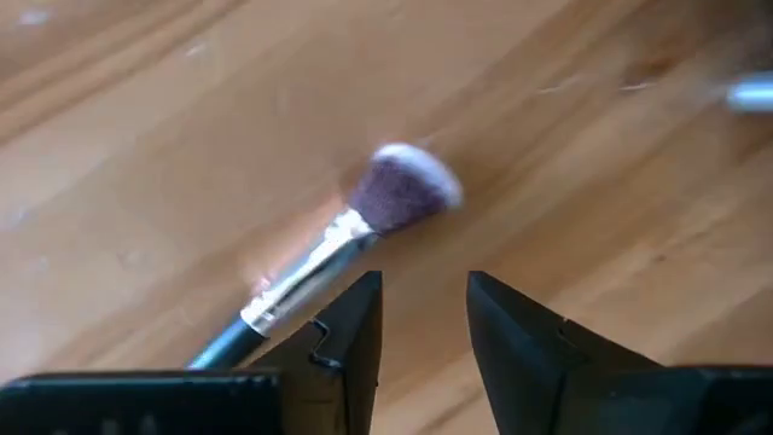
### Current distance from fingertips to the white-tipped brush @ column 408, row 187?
roughly 3.0 centimeters

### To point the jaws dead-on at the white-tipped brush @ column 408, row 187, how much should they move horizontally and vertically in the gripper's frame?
0.6 centimeters to the left and 2.4 centimeters up

